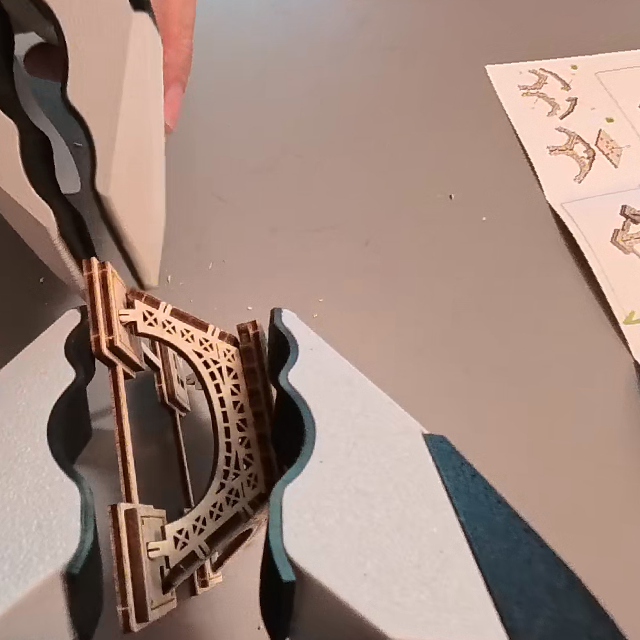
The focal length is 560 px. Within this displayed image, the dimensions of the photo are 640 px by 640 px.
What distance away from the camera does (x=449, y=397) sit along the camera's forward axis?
0.246 meters

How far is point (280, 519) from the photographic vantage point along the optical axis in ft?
0.249

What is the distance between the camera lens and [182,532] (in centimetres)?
11.5

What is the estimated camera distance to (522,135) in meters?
0.333

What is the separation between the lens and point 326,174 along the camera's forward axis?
11.03 inches

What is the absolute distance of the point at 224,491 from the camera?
12.3cm

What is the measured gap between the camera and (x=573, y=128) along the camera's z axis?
343 millimetres

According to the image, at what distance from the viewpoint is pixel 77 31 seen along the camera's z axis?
13.2 centimetres

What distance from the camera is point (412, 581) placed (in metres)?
0.071

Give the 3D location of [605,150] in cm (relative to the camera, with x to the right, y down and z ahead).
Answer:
(13.6, -8.4, 33.9)
